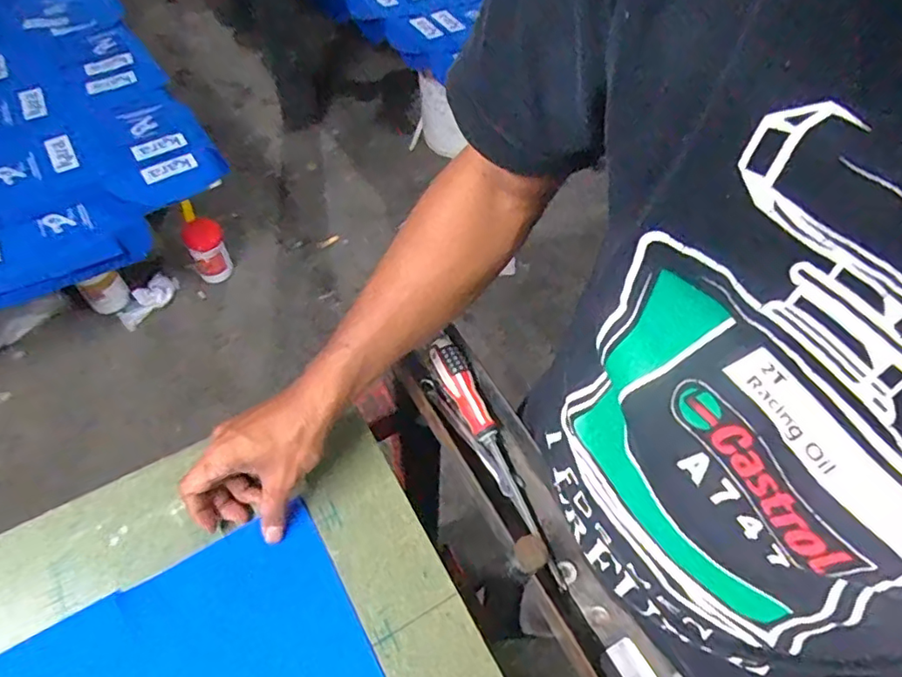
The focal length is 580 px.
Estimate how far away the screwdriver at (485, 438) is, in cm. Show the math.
Edge pixels: (435, 339), (560, 589)
Physical span across the line of sight ≈ 24.4 cm
Span in pixels = √((560 - 435)² + (589 - 339)²) = 280 px
Distance from the camera = focal length × physical span / span in pixels = 580 × 24.4 / 280 = 50.5 cm
